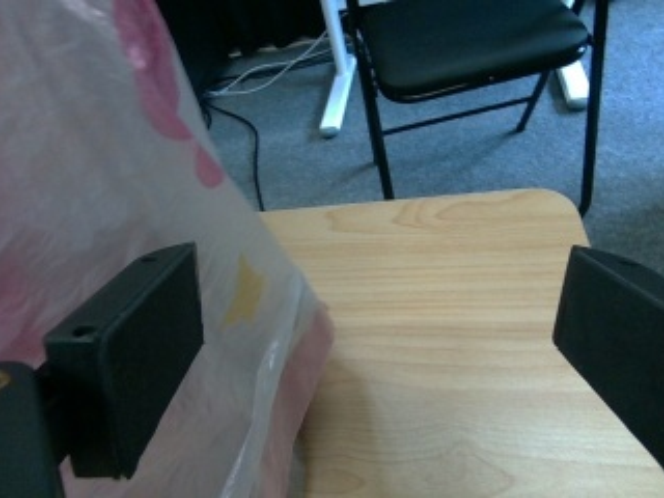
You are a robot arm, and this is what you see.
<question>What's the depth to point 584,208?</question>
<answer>roughly 1034 millimetres</answer>
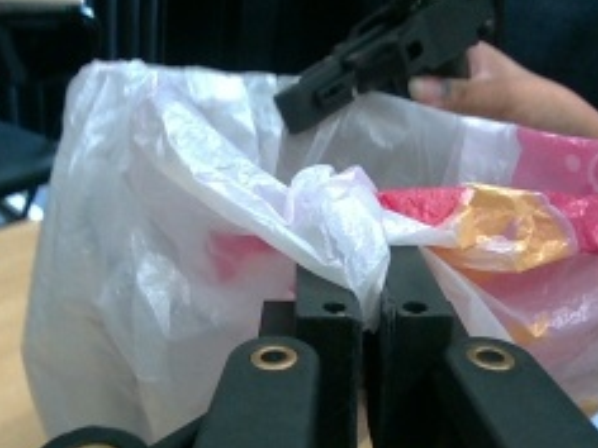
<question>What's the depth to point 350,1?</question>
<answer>roughly 1687 millimetres</answer>
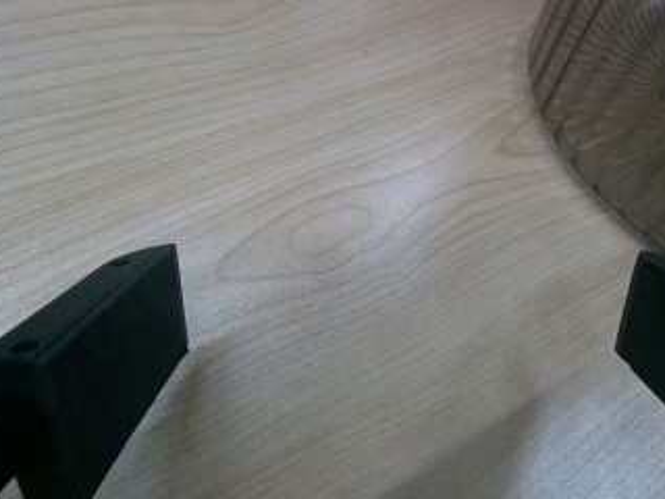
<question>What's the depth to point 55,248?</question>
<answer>roughly 115 millimetres</answer>
